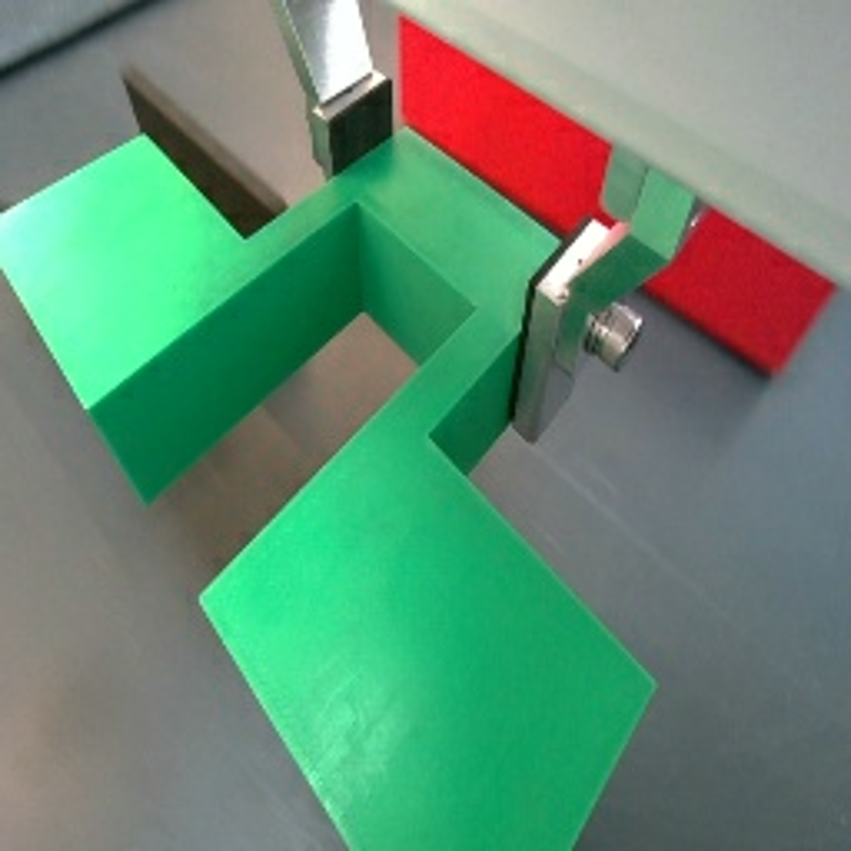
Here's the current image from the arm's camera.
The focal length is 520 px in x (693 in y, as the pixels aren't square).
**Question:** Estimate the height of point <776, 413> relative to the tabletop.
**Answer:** Its height is 0.0 cm.

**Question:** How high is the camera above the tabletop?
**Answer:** The camera is at 18.5 cm.

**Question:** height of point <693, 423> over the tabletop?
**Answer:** It's 0.0 cm up.

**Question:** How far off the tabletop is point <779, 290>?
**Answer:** It's 3.5 cm up.

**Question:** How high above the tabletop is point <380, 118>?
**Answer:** It's 9.8 cm up.

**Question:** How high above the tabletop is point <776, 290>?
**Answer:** Its height is 3.4 cm.

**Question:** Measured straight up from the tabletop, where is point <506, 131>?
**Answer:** Its height is 3.0 cm.

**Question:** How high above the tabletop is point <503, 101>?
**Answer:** Its height is 4.0 cm.

